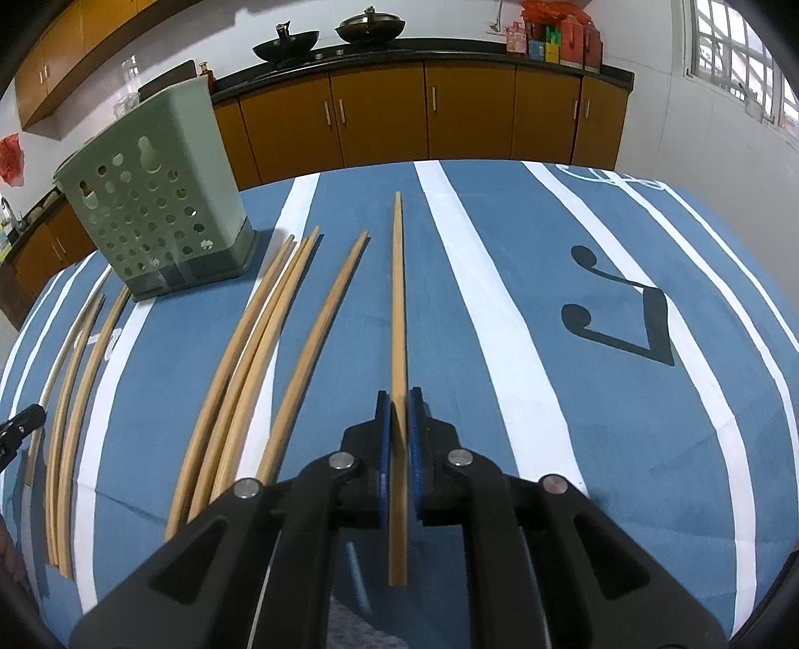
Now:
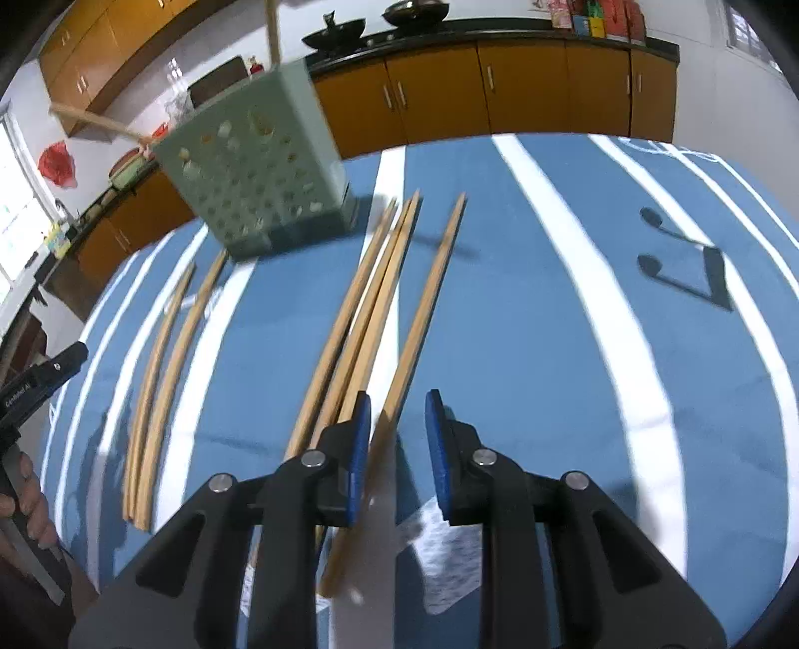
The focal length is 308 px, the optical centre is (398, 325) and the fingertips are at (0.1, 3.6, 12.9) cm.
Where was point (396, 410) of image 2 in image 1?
[271, 478]
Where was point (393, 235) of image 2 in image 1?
[282, 281]
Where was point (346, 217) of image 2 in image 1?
[239, 257]
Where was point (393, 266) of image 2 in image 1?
[275, 319]
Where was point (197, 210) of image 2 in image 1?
[97, 244]
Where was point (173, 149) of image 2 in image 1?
[74, 178]
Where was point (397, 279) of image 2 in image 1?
[278, 335]
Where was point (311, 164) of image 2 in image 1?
[200, 201]
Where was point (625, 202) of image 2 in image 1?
[555, 240]
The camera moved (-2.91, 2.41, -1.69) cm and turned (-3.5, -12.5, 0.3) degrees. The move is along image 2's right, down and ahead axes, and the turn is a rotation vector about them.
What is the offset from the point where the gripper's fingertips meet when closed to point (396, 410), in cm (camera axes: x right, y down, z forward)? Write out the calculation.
Match in image 1: (271, 478)
Lens distortion: too large to triangulate
Estimated depth ≈ 13.6 cm
Right of the camera = (x − centre x) × depth / focal length = (396 − 398) × 13.6 / 308 = -0.1 cm
Down from the camera = (y − centre y) × depth / focal length = (410 − 325) × 13.6 / 308 = 3.8 cm
Offset = (right, down, depth) − fingertips = (-0.1, 3.8, 13.6) − (0.1, 3.6, 12.9) = (-0.2, 0.2, 0.7) cm
Between the fingers? maybe
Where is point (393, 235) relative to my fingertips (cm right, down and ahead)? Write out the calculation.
Match in image 1: (282, 281)
Lens distortion: too large to triangulate
Estimated depth ≈ 20.8 cm
Right of the camera ≈ -0.3 cm
Down from the camera ≈ -6.3 cm
Offset = (right, down, depth) − fingertips = (-0.3, -6.3, 20.8) − (0.1, 3.6, 12.9) = (-0.4, -9.9, 7.9) cm
Between the fingers? no
